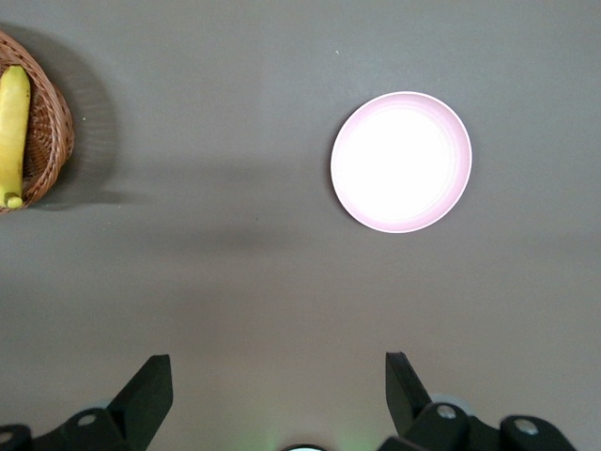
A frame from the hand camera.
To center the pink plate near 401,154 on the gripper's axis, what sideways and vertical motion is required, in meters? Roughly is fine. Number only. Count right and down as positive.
(0.16, -0.12)
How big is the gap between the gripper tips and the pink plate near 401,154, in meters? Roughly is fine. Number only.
0.42
